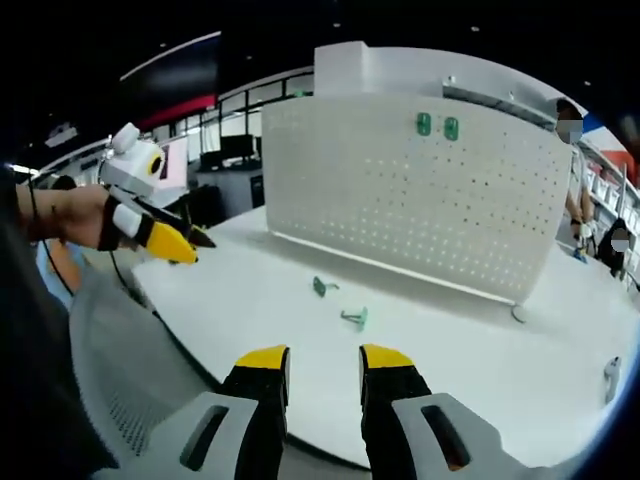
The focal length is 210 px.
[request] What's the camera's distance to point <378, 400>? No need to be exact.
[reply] Depth: 60 mm.
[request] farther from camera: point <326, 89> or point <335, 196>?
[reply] Point <326, 89> is further away.
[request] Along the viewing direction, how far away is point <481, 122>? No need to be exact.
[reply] Estimated at 241 mm.
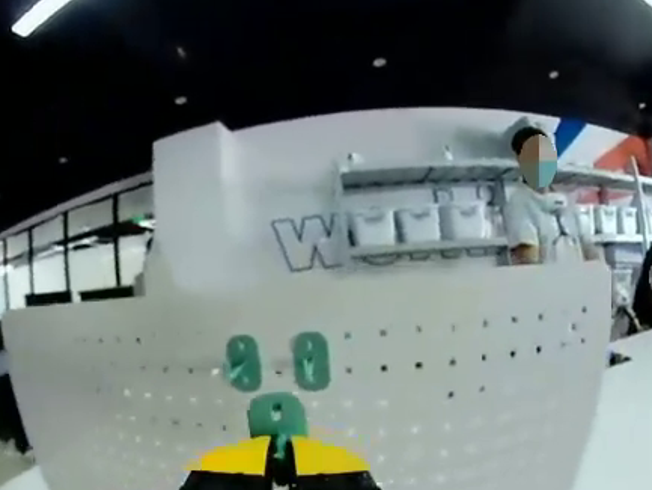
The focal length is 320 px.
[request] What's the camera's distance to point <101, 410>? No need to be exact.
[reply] Depth: 236 mm.
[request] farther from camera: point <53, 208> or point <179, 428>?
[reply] Point <53, 208> is further away.
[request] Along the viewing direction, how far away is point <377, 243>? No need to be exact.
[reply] Estimated at 2082 mm.
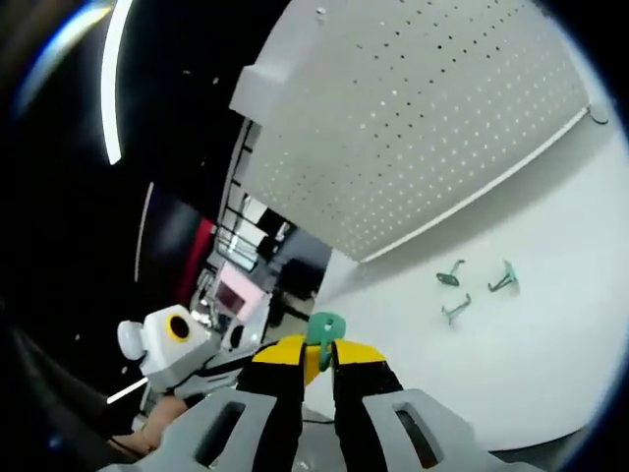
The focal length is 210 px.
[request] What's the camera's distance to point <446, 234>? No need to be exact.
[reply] Depth: 327 mm.
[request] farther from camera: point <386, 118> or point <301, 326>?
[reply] Point <301, 326> is further away.
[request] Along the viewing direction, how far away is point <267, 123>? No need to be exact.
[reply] Estimated at 317 mm.
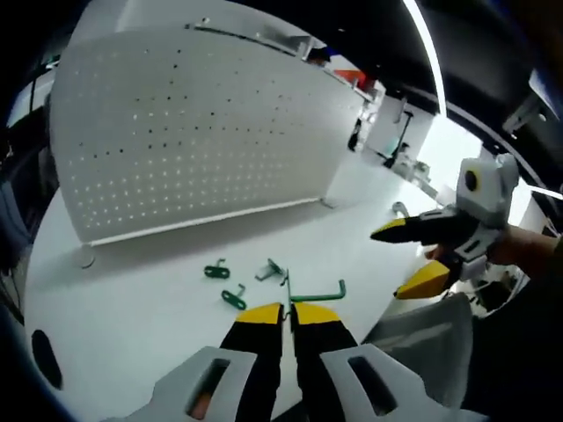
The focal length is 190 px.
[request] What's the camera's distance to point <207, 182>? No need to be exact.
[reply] Depth: 341 mm.
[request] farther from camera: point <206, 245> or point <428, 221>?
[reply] Point <206, 245> is further away.
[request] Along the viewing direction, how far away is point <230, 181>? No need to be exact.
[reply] Estimated at 376 mm.
